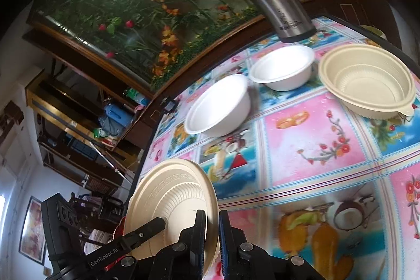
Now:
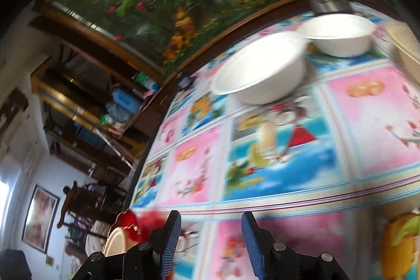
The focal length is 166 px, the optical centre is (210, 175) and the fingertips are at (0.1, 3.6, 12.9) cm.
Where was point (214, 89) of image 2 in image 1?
[186, 128]
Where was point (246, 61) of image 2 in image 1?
[208, 104]
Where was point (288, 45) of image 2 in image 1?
[235, 90]
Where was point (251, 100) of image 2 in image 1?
[210, 135]
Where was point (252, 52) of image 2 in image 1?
[212, 96]
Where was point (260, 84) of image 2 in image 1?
[214, 127]
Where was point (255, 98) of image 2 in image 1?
[214, 133]
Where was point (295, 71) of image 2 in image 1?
[240, 112]
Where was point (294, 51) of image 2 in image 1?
[238, 98]
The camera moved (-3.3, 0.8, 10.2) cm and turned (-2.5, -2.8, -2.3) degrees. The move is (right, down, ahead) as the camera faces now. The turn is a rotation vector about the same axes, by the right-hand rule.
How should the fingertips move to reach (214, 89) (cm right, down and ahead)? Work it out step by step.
In image 1: (186, 128)
Lens distortion: too large to triangulate
Depth ≈ 19.9 cm
Right of the camera ≈ 0.5 cm
Down from the camera ≈ -11.5 cm
From the fingertips = (right, down, depth) - fingertips = (0.5, -11.5, 19.9) - (0.1, 3.6, 12.9) = (0.4, -15.1, 7.0) cm
Would closing now pinch that exact spot? no
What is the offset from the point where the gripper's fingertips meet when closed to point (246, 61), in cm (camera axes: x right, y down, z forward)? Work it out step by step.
In image 1: (208, 104)
Lens distortion: too large to triangulate
Depth ≈ 21.8 cm
Right of the camera ≈ 5.9 cm
Down from the camera ≈ -18.5 cm
From the fingertips = (right, down, depth) - fingertips = (5.9, -18.5, 21.8) - (0.1, 3.6, 12.9) = (5.8, -22.1, 8.9) cm
Would closing now pinch that exact spot? no
